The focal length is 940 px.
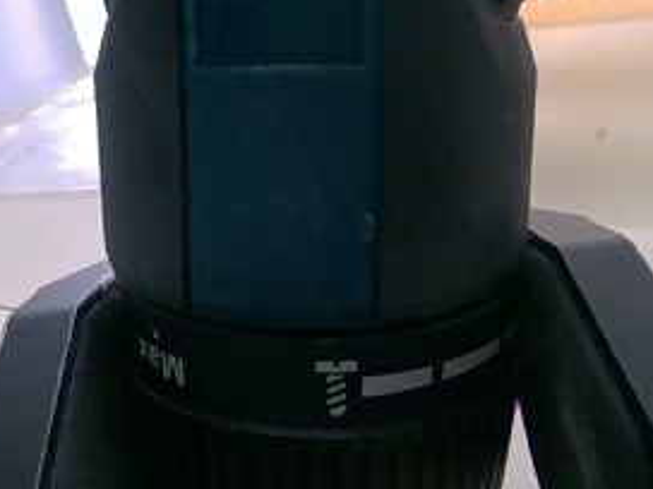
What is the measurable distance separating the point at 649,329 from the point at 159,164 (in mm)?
38

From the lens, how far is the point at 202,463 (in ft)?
0.263

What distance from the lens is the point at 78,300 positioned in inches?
3.13

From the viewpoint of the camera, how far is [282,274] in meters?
0.072

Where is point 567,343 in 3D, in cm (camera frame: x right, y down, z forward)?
(1.8, 0.8, 7.4)

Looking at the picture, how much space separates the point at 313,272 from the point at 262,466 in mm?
18

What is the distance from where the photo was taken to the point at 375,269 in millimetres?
72

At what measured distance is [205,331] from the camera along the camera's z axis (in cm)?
7.4

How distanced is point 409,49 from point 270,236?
1.7cm

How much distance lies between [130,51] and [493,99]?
28 mm

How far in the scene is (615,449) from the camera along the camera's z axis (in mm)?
67

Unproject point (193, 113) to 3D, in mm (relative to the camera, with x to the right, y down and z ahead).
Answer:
(-10, -10, 69)

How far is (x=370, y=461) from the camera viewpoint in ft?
0.255

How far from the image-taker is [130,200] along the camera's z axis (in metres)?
0.075

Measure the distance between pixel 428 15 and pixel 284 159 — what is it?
0.57 inches

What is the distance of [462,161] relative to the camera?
0.236 feet

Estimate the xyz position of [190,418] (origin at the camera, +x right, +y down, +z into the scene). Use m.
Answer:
(-0.011, 0.015, 0.078)
